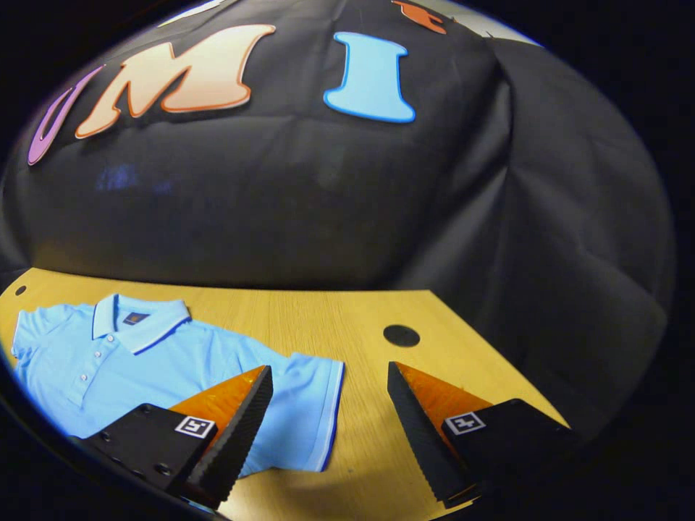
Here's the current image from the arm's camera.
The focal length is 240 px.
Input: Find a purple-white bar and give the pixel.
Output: not in this picture
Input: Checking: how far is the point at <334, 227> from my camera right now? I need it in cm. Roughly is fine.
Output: 38
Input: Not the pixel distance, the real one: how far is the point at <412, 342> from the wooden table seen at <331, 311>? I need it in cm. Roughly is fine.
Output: 13
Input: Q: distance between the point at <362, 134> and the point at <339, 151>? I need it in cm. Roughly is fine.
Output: 5
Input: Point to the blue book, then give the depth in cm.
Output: not in this picture
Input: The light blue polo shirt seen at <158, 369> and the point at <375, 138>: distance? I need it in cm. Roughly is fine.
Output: 47
